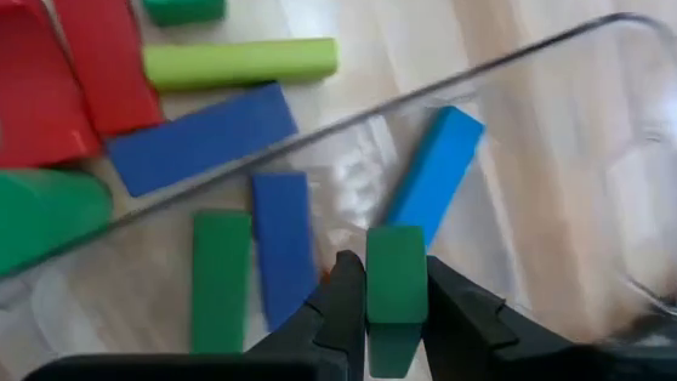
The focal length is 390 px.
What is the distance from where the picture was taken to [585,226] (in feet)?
0.81

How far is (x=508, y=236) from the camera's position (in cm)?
23.3

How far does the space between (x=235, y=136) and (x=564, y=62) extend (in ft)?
0.64

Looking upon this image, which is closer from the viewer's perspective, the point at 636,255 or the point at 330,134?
the point at 330,134

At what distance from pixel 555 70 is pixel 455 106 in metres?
0.07

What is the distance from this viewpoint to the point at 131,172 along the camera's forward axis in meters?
0.16

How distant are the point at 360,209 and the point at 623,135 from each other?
0.607 feet

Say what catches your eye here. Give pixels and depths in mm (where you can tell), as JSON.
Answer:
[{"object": "clear bin", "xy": [544, 73]}, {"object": "small green block", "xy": [397, 265], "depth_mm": 89}]

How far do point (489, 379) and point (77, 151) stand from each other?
0.15 m

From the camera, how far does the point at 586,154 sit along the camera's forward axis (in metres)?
0.24

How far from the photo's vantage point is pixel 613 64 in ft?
0.78

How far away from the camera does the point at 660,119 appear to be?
0.832 feet

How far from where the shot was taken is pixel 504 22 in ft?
0.70

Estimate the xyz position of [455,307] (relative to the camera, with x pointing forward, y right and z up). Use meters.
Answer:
(0.075, 0.023, -0.023)

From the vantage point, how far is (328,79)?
192 millimetres

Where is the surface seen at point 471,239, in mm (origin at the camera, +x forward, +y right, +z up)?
(226, 78, -29)

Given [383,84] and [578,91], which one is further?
[578,91]

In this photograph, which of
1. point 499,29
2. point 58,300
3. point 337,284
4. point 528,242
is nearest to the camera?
point 337,284
